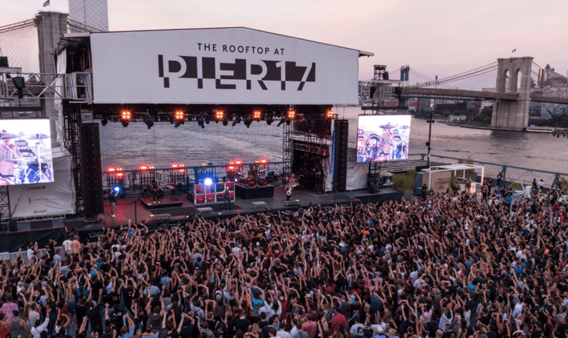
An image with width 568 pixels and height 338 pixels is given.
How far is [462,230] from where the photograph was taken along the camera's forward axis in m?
13.3

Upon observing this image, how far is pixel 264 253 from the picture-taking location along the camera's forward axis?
11.1 m

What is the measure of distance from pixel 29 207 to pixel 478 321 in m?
17.0

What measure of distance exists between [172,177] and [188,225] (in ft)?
43.0

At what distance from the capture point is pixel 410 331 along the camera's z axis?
21.6 ft

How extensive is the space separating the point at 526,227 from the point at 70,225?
1679 cm

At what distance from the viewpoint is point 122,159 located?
67938mm

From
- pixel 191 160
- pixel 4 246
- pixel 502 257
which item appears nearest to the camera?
pixel 502 257

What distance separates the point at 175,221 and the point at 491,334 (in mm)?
13911

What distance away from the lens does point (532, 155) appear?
236 ft

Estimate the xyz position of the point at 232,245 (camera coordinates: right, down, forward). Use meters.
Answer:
(-1.51, 2.23, 12.39)

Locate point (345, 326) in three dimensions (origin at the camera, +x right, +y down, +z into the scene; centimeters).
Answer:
(111, 285, 769)

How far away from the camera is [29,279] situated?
31.3 feet

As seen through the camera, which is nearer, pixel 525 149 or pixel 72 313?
pixel 72 313

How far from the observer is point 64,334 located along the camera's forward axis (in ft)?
22.9

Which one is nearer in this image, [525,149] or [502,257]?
[502,257]

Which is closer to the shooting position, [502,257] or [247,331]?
[247,331]

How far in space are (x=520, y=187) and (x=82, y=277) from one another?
78.9 feet

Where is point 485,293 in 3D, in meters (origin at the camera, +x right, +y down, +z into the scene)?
(4.01, 2.48, 8.45)

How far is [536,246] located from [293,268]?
6.91 meters

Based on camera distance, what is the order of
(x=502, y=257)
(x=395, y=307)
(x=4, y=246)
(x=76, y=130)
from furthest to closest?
(x=76, y=130) > (x=4, y=246) > (x=502, y=257) > (x=395, y=307)

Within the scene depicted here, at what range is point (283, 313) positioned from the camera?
25.5 ft

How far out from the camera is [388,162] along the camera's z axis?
34.6 m
